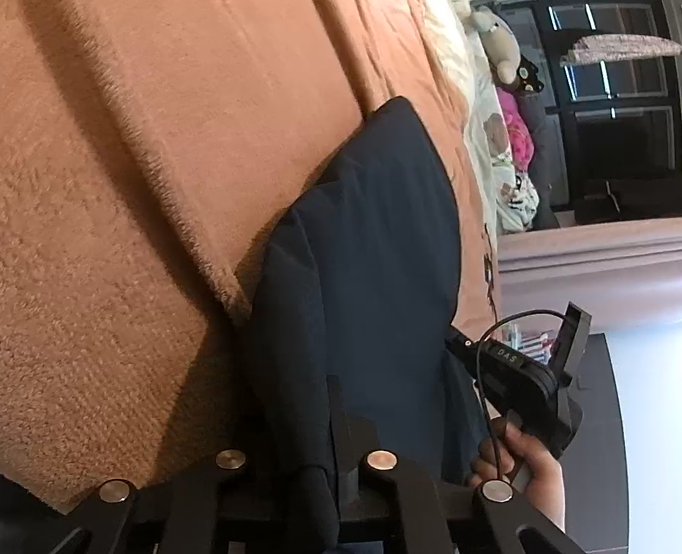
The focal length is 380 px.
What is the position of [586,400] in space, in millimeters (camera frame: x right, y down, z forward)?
(1285, 612, 1559)

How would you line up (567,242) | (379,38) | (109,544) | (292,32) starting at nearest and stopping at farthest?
(109,544), (292,32), (379,38), (567,242)

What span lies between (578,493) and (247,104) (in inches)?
74.45

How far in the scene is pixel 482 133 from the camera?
1.233 metres

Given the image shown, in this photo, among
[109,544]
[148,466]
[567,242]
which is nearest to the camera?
[109,544]

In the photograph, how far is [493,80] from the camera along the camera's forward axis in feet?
4.319

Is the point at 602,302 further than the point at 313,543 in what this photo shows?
Yes

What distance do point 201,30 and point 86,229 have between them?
8.6 cm

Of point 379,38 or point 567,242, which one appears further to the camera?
point 567,242

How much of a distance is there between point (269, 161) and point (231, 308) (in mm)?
63

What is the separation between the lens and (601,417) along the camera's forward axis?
4.767ft

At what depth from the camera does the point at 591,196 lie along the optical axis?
1937 mm

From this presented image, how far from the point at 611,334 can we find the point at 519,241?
0.898 meters

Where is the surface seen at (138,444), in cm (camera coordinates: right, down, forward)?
(-4.4, 3.7, 6.8)

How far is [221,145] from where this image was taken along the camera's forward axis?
0.109 metres

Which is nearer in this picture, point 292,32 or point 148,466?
point 148,466

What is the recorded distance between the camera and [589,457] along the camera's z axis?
4.392 feet

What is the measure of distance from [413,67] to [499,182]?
1.234 metres

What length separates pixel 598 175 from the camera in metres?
1.942

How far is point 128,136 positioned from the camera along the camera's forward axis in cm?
6.9

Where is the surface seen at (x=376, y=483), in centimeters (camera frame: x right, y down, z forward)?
(0.9, 4.4, 7.2)

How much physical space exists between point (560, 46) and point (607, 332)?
1.615m

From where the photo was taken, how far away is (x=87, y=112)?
60 millimetres
